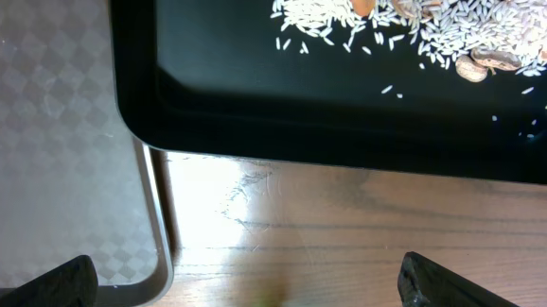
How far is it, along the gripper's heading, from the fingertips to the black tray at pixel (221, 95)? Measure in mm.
The black tray at pixel (221, 95): 118 mm.
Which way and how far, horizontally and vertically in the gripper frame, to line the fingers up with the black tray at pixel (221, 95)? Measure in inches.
It's 0.5 in to the left and 1.3 in up in the gripper's frame.
